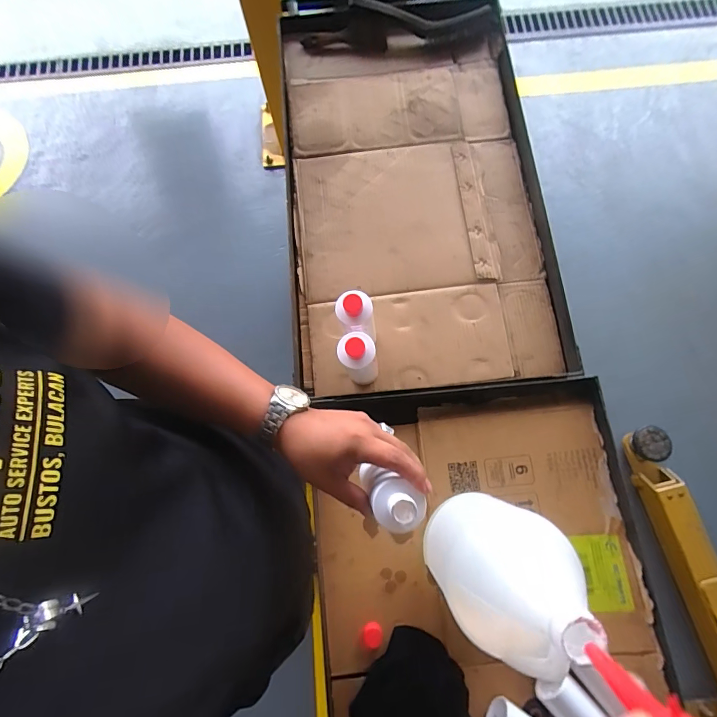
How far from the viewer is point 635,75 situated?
1789 millimetres

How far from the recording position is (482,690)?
1.681 ft

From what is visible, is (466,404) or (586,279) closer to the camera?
(466,404)

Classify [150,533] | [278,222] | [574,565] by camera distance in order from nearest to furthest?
1. [150,533]
2. [574,565]
3. [278,222]

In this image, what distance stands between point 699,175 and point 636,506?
1410 millimetres

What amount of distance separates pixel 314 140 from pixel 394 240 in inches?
11.06

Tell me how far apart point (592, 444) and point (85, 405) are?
0.65 meters

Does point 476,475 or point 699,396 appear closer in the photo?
point 476,475

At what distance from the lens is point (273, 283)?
186.8cm

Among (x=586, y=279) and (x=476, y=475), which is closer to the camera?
(x=476, y=475)

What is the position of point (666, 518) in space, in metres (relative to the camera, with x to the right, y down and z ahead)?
(0.982, 0.509, 1.213)

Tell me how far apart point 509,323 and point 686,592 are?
1252 mm

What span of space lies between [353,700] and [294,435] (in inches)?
17.11

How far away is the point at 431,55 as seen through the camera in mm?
801

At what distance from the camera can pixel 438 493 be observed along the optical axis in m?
0.58

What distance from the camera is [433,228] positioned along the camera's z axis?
684 mm

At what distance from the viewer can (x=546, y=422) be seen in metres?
0.60

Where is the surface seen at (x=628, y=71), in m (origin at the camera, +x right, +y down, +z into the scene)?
(1.274, -1.353, 1.798)

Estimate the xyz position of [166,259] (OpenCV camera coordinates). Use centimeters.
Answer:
(-99.5, -51.3, 198.0)

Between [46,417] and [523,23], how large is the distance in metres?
2.67

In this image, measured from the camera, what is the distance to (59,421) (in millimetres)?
214

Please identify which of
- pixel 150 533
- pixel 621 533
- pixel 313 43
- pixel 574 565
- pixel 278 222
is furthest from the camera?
pixel 278 222

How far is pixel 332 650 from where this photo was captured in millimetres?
541
